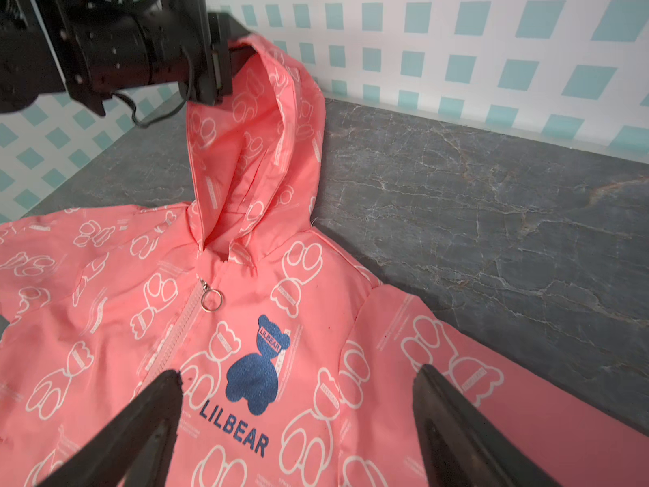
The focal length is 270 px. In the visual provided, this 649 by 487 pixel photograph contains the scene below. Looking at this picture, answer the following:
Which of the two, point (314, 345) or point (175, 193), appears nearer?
point (314, 345)

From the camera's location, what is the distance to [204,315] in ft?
0.871

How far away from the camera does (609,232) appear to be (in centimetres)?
26.8

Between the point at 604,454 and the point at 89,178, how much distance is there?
27.59 inches

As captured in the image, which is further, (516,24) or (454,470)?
(516,24)

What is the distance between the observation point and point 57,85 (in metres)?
0.180

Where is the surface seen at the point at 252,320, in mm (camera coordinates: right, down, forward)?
(-70, 68, 255)

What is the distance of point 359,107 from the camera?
0.435 m

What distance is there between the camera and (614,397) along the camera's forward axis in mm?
205

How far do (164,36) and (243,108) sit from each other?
11.6cm

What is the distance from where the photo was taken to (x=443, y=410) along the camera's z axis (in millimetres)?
83

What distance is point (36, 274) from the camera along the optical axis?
1.023 feet

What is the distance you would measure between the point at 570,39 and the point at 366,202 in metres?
0.247

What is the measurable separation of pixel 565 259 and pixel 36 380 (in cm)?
51.5

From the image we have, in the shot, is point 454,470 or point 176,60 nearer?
point 454,470

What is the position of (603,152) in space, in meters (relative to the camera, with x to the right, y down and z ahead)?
(0.309, -0.095, 0.342)

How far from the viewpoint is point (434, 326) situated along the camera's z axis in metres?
0.229

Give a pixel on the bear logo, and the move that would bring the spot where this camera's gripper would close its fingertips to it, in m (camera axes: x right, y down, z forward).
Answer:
(255, 371), offset (-0.050, 0.055, 0.137)
